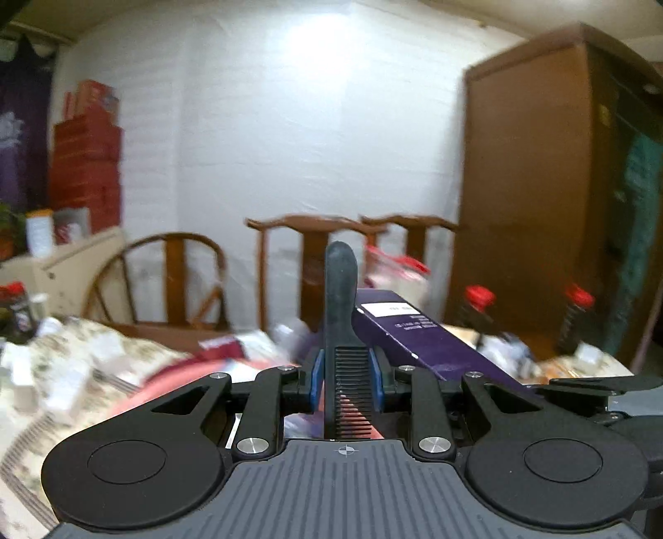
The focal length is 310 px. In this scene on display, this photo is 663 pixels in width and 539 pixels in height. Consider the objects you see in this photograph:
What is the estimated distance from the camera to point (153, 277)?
1.408 m

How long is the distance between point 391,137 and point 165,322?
58.72 inches

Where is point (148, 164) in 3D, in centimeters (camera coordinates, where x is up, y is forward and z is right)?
(59.3, 127.1, -100.1)

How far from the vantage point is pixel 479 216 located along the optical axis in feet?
4.584

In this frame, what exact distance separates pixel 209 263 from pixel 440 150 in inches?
50.69

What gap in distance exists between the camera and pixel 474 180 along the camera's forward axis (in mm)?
1409

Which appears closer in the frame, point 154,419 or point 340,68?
point 154,419

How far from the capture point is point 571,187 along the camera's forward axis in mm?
776

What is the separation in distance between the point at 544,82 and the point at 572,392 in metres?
1.184

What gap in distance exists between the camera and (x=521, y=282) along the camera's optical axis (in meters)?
1.115

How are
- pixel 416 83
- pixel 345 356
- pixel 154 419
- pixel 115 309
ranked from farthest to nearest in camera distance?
1. pixel 416 83
2. pixel 115 309
3. pixel 345 356
4. pixel 154 419

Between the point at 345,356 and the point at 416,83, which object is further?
the point at 416,83

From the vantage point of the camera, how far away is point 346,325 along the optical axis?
0.570 ft

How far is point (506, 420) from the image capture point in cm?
6.4

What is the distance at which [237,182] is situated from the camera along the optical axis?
4.397 feet

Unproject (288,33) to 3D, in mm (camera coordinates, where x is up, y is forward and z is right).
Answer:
(1173, 1107, -266)

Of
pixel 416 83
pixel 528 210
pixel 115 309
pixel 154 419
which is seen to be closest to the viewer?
pixel 154 419

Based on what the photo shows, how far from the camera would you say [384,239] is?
1.534 metres

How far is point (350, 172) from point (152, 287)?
3.879 feet

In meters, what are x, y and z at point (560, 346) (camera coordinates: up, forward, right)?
(-0.176, 0.671, 0.580)

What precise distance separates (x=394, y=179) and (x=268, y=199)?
0.610 metres

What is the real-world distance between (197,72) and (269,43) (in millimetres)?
383

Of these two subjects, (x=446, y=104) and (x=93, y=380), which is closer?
(x=93, y=380)
